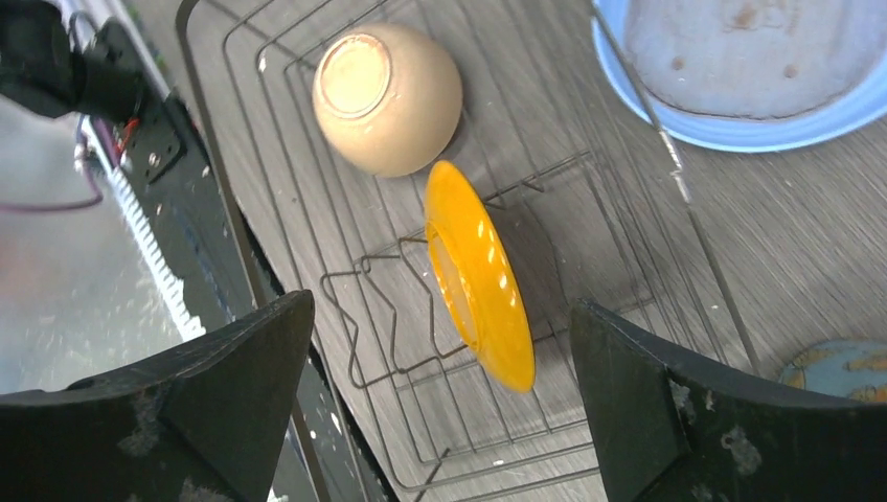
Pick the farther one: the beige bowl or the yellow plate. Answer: beige bowl
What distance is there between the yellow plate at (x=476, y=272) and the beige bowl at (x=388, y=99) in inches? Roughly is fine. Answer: 6
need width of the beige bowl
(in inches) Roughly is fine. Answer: 4
